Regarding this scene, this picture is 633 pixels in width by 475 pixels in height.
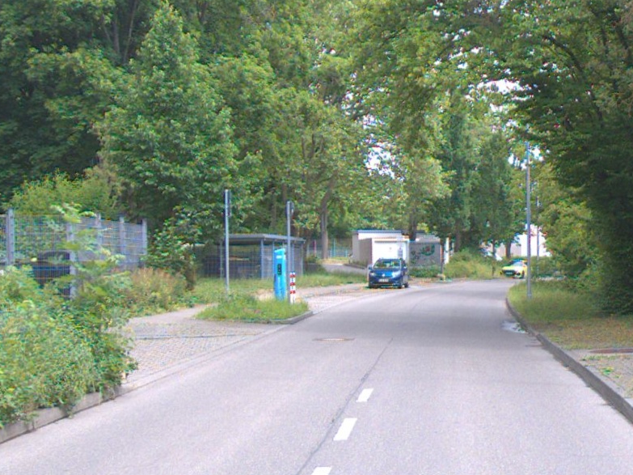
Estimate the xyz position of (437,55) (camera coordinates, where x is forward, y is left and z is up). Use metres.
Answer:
(27.02, -2.50, 3.59)

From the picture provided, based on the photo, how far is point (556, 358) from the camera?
810 inches

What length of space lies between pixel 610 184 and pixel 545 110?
7.40 feet

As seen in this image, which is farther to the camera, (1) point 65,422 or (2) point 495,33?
(2) point 495,33

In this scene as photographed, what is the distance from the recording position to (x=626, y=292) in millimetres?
30831

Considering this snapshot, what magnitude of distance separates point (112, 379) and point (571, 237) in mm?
35690

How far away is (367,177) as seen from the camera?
76.9 m

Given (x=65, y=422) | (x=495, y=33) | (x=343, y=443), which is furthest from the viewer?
(x=495, y=33)

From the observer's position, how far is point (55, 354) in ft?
41.4

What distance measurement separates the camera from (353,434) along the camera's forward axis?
38.4 ft

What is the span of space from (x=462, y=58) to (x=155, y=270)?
11905mm

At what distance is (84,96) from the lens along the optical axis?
58941mm

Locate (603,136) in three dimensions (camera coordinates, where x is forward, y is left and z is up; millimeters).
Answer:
(28093, -6260, 2123)

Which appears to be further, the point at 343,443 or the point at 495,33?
the point at 495,33

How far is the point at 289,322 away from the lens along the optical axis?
31.2 m

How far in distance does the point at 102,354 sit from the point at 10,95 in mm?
40990

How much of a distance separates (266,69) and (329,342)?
32.4 meters

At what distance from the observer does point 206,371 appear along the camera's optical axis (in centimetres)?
1843

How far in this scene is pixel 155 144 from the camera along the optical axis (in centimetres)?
3880

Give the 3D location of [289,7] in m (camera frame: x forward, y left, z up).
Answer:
(61.87, 1.21, 10.19)

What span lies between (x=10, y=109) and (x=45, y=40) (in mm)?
4254

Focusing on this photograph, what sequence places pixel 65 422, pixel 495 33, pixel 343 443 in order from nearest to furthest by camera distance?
pixel 343 443, pixel 65 422, pixel 495 33
